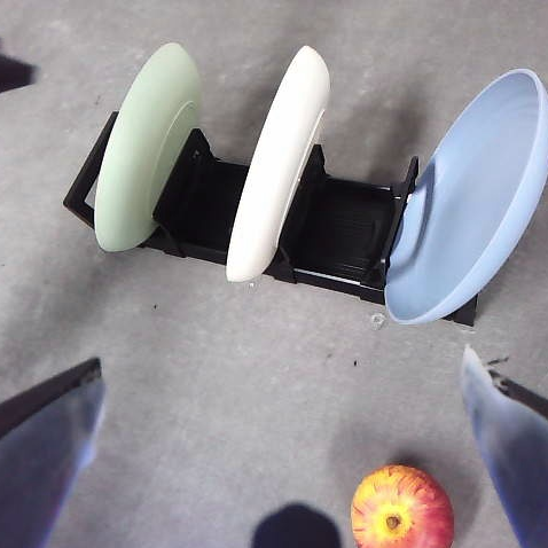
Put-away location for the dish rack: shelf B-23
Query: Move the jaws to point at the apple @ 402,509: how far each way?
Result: 7.7 centimeters right / 20.1 centimeters down.
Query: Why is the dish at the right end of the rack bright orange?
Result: The dish at the right end isn't orange; it is light blue.
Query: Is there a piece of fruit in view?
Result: Yes, there is an apple near the bottom of the photo.
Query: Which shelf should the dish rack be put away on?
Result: Shelf B-23
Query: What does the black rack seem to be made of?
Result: Probably plastic or coated metal
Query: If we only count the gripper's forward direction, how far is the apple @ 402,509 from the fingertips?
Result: 15.1 centimeters.
